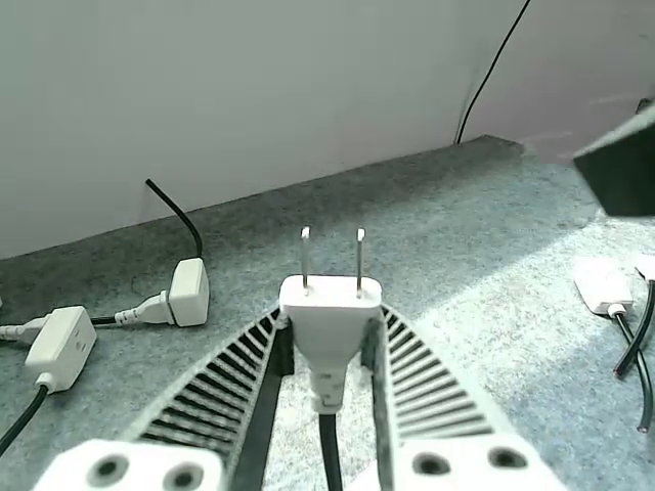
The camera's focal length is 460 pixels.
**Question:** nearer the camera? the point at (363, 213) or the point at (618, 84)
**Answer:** the point at (363, 213)

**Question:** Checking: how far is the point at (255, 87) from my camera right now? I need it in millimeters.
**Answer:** 461 mm

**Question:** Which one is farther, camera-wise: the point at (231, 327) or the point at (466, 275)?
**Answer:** the point at (466, 275)

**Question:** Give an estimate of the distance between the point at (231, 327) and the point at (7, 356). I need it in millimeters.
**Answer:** 144 mm

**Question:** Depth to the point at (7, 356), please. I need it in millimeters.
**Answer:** 303 mm

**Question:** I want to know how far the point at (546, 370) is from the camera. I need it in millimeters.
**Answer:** 319 mm

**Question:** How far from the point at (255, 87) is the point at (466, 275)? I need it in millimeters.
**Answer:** 273 mm

